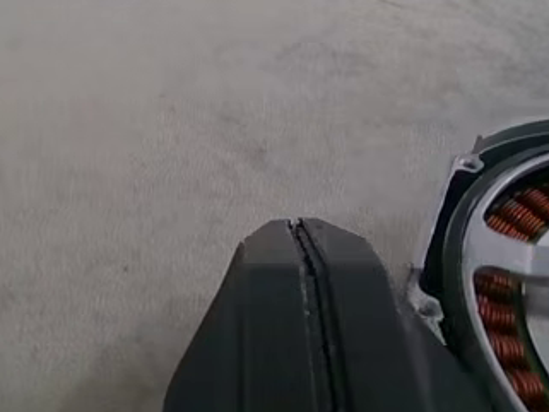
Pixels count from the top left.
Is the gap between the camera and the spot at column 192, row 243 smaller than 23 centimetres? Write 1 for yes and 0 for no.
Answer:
1
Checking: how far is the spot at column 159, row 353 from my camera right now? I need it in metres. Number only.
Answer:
0.107
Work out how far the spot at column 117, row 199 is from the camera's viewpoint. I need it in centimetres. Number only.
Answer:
13.1
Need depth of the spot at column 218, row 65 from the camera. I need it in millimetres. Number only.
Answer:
176
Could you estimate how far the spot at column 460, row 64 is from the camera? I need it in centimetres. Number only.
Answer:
20.2
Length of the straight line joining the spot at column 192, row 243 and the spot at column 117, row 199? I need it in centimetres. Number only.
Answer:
1.8
